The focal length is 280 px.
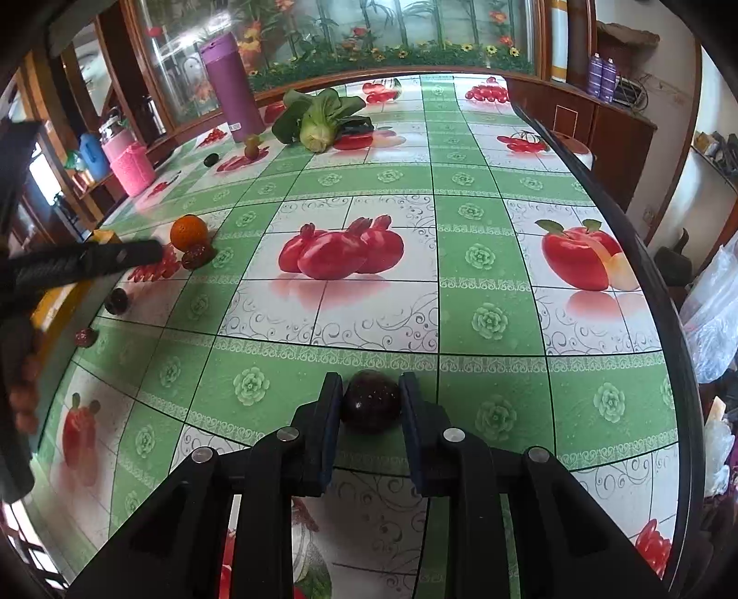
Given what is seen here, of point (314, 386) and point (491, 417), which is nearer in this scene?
point (491, 417)

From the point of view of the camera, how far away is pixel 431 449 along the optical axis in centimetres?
7.5

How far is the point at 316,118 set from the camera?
285 millimetres

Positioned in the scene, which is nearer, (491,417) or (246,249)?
(491,417)

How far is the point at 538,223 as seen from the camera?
179mm

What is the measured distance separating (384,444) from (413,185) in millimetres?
201

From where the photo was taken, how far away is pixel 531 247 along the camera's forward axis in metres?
0.166

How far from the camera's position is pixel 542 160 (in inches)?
9.24

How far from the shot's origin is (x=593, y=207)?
181 mm

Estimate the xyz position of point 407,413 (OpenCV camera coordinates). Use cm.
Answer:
(1.4, 3.7, 9.4)

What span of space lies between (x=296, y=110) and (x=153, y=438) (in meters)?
0.371

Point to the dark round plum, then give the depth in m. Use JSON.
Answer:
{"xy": [371, 401], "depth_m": 0.107}

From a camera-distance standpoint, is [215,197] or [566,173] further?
[215,197]

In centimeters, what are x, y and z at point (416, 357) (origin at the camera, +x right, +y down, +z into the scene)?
(2.4, 2.4, 13.6)

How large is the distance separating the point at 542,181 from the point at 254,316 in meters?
0.270

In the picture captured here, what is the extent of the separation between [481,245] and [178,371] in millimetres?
214

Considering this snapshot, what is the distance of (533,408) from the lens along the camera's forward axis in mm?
110

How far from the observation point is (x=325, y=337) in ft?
0.493
